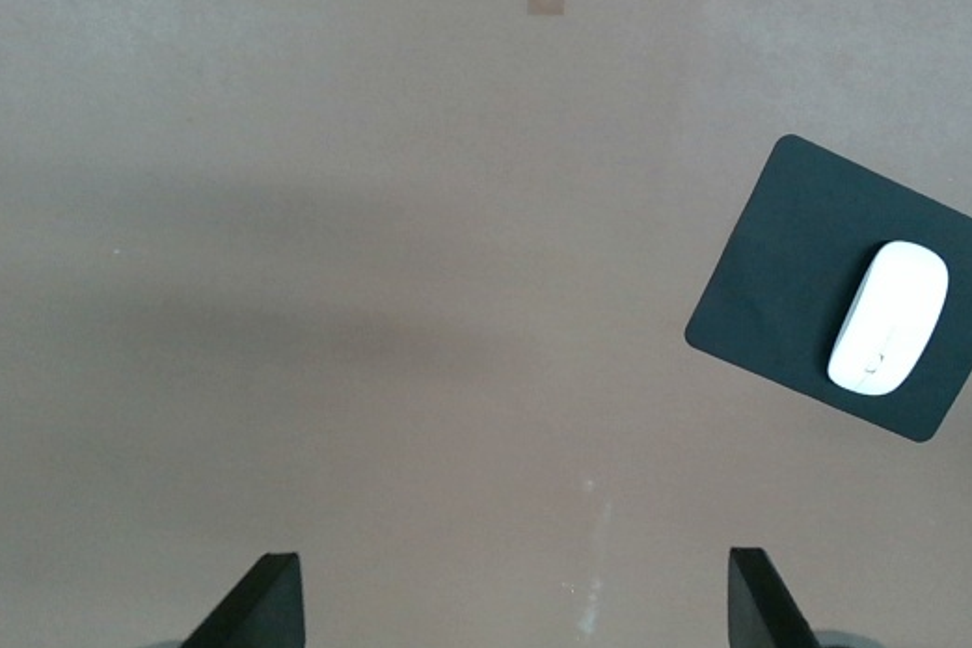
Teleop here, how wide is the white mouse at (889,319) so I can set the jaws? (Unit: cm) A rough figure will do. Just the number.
6

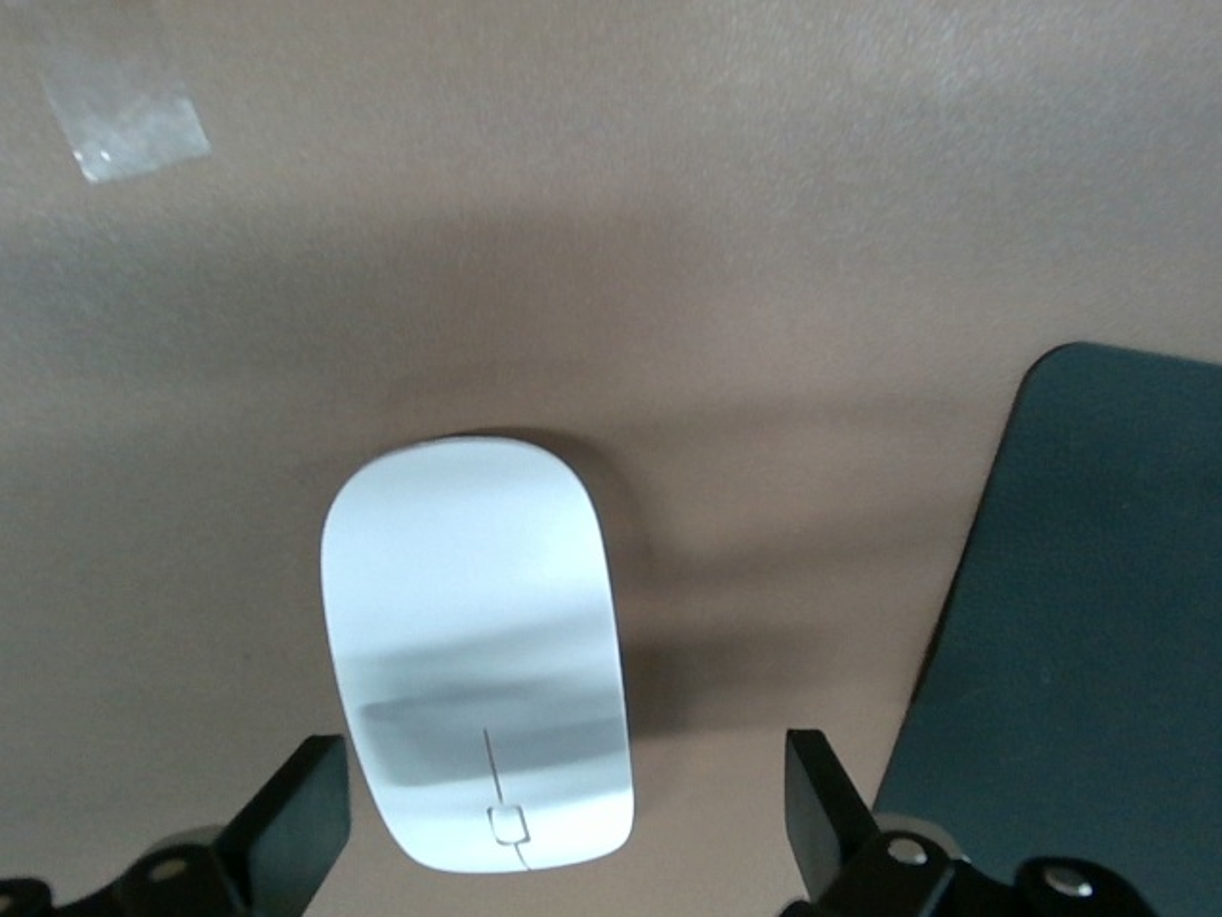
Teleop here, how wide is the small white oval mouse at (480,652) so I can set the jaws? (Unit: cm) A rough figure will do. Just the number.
6

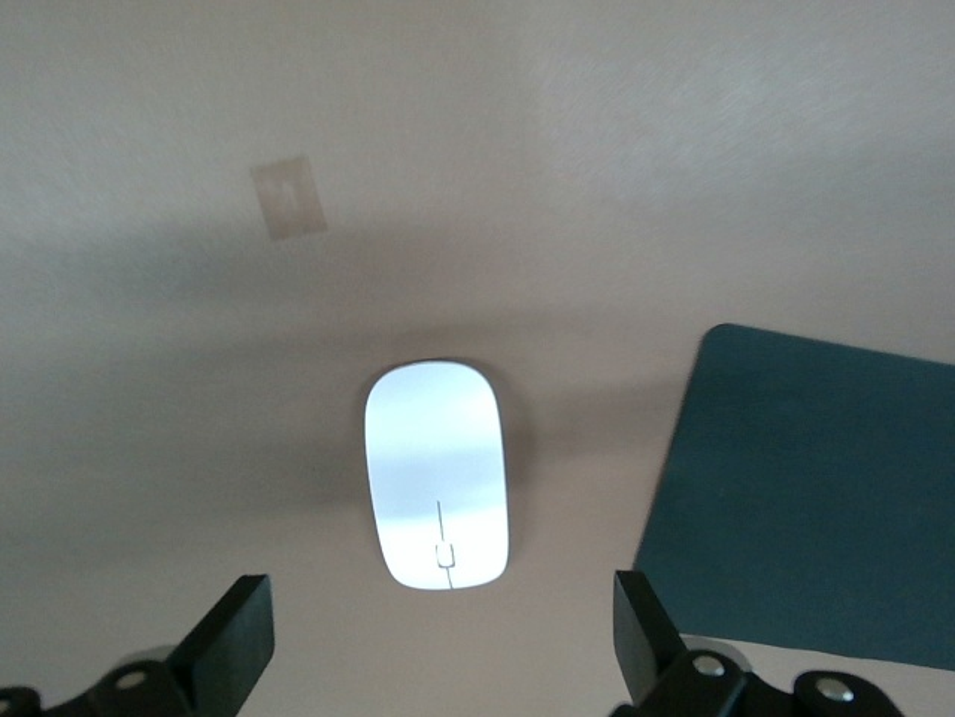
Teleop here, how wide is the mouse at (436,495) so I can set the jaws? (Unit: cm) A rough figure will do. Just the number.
6

